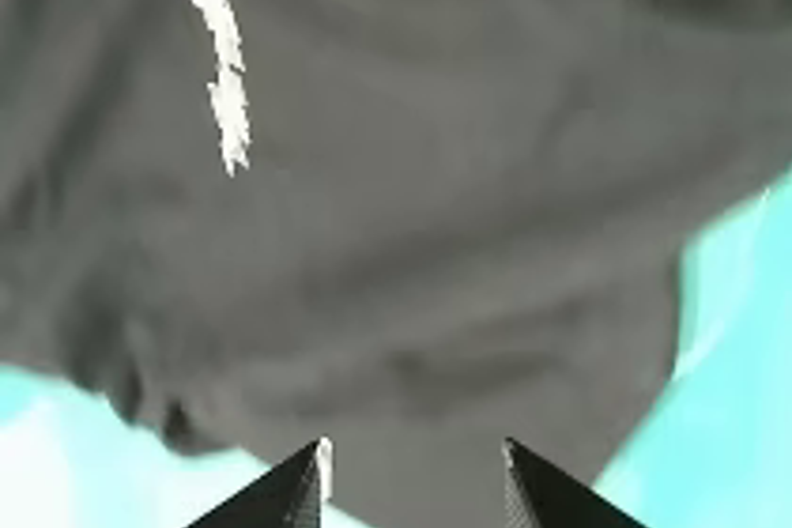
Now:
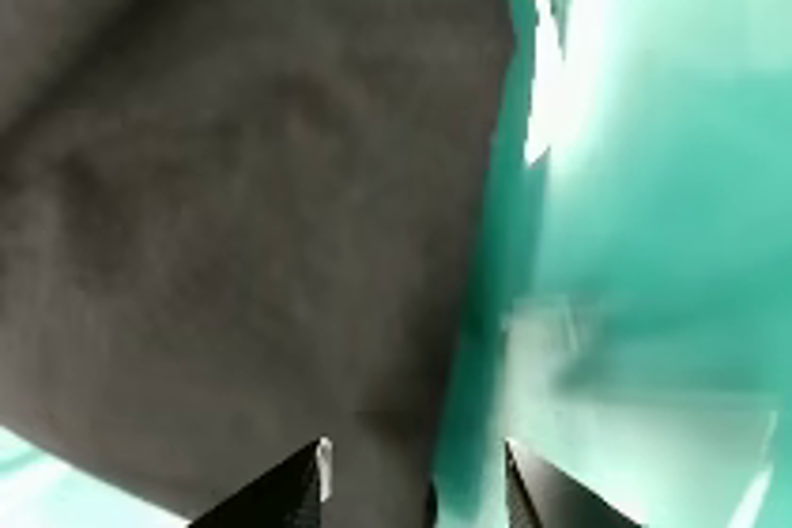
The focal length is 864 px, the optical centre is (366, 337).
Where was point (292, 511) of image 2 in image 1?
on the gripper
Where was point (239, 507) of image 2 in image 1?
on the gripper
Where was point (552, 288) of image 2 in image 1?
[631, 459]
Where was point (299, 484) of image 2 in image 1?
on the gripper
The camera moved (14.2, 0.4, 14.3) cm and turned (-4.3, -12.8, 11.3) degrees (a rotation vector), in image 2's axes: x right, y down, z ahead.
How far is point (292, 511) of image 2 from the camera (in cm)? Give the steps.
Same point in image 1: it moves with the camera, so can't triangulate
Estimated depth ≈ 13.5 cm
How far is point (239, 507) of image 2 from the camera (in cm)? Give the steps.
Same point in image 1: it moves with the camera, so can't triangulate
Estimated depth ≈ 13.3 cm
